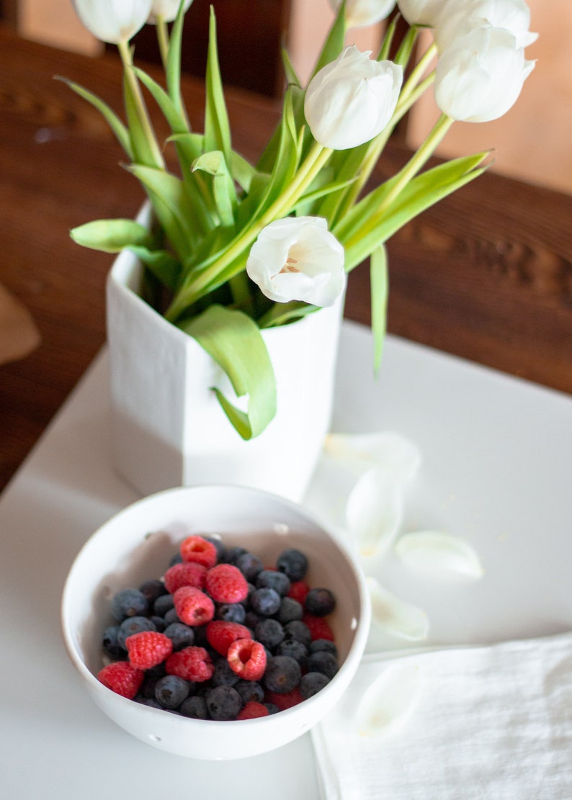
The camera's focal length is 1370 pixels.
| the white ceramic vase camera range (inches) | 30 |
| nearest to cam (the white tulip seen at (352, 99)|the green tulip leaf seen at (238, 365)) | white tulip |
| camera depth of point (275, 238) (inches) | 25 |
| 3D distance between the white ceramic vase seen at (190, 409) and the pile of berries seen at (222, 634) (inches) | 5 |
| sensor-to-pile of berries distance (inches) | 28 |
| the ceramic berry bowl distance from viewpoint (inches) | 31 |
| dist the red raspberry seen at (190, 664) to the ceramic berry bowl seen at (153, 557) (inches) | 4 |
| distance from camera to the red raspberry seen at (190, 664) (inches) | 28 |
